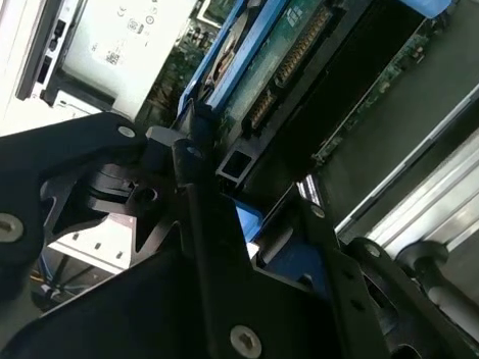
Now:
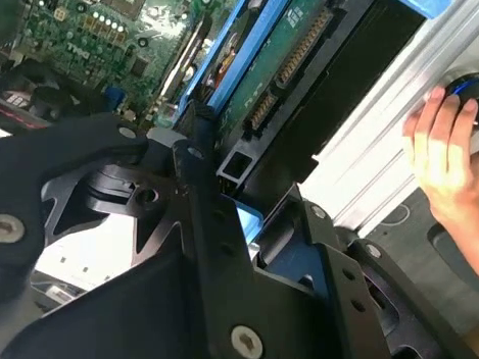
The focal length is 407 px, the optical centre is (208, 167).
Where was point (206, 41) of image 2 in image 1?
hidden
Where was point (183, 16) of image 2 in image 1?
hidden
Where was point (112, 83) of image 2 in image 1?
hidden
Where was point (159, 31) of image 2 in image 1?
hidden
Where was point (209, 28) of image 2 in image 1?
hidden
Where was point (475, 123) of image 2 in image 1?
out of view
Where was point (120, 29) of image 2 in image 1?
hidden
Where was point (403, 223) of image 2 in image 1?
hidden
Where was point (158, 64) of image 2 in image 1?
hidden
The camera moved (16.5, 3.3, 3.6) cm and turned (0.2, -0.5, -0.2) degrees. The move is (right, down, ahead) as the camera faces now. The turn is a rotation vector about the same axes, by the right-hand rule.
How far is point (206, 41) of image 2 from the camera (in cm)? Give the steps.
Same point in image 1: hidden, so can't triangulate
Depth ≈ 44.0 cm
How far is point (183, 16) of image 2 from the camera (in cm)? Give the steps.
Same point in image 1: hidden, so can't triangulate
Depth ≈ 43.1 cm
